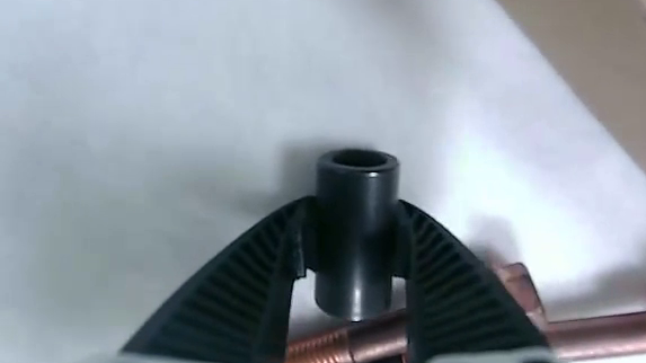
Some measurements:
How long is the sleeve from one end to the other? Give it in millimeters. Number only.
43
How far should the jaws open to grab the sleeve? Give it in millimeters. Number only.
20
